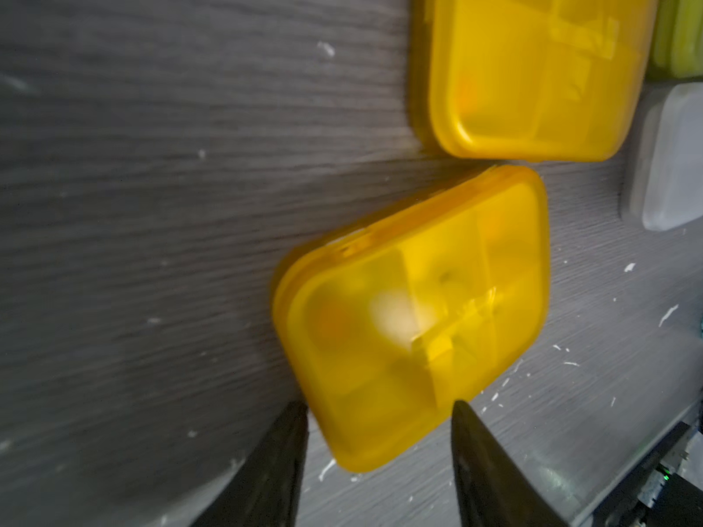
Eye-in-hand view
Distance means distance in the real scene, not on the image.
Q: Measure the straight-line distance from pixel <257, 123> to pixel <552, 30>.
A: The straight-line distance between pixel <257, 123> and pixel <552, 30> is 8.5 cm.
Q: Say how far pixel <175, 380> is from pixel <601, 126>.
A: The distance of pixel <175, 380> from pixel <601, 126> is about 15.4 cm.
Q: Report the depth value at pixel <175, 380>.
A: Looking through the camera, pixel <175, 380> is about 8.0 cm away.
Q: What's the camera's distance to pixel <601, 126>?
A: The distance from the camera to pixel <601, 126> is 9.7 cm.
Q: How far is pixel <523, 135> away from pixel <54, 256>?
A: The direct distance between pixel <523, 135> and pixel <54, 256> works out to 11.8 cm.
Q: Would pixel <523, 135> be farther from the viewpoint than pixel <54, 256>? Reply YES or NO.
A: YES.
Q: camera to pixel <546, 30> distance pls
A: Pixel <546, 30> lies at roughly 7.7 cm from the camera.
